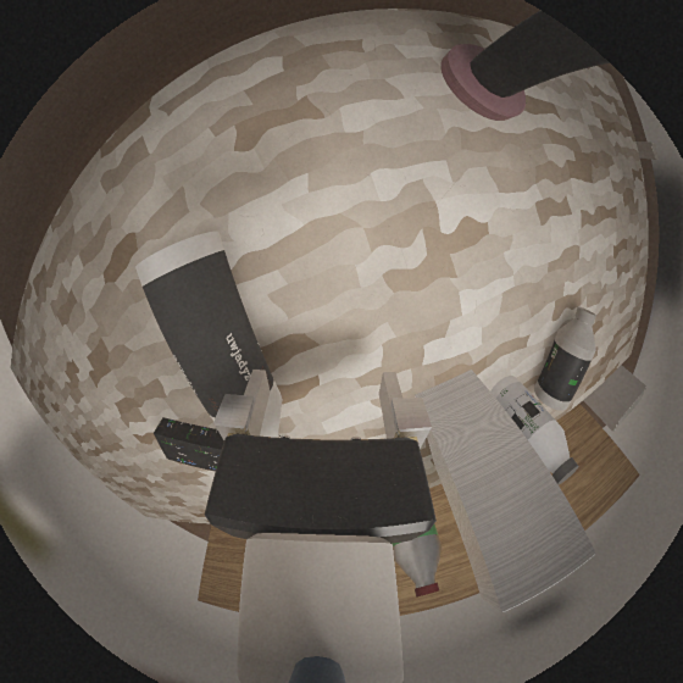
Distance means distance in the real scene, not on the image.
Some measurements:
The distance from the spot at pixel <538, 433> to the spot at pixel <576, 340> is 12 cm.
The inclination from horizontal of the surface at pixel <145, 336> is 0°.
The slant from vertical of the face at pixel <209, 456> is 90°.
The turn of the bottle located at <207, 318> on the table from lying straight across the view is 77°.
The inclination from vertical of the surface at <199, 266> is 39°.
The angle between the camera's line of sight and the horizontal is 63°.
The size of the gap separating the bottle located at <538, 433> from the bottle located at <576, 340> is 2 cm.
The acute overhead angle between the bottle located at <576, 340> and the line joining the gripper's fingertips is 90°.
